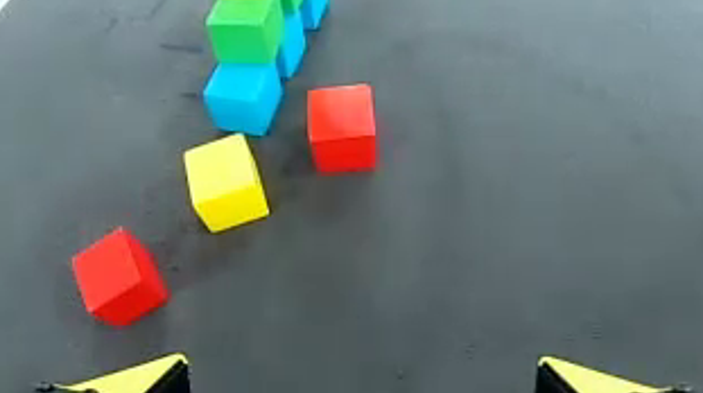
**Question:** Would pushing the red cube at (116, 272) to the right, as seen from the camera, move it toward the green cube at (245, 23)?
**Answer:** yes

**Question:** Which way does the yellow cube at (227, 190) travel if it's shoved inward, toward the photo's middle, right or left?
**Answer:** right

**Question:** Would a gripper entering from the left border of the photo reach the blue cube at (240, 95) sooner than one entering from the right border?
**Answer:** yes

**Question:** Would a leftward swipe starting at the green cube at (245, 23), as seen by the camera, head toward the red cube at (116, 272)?
**Answer:** yes

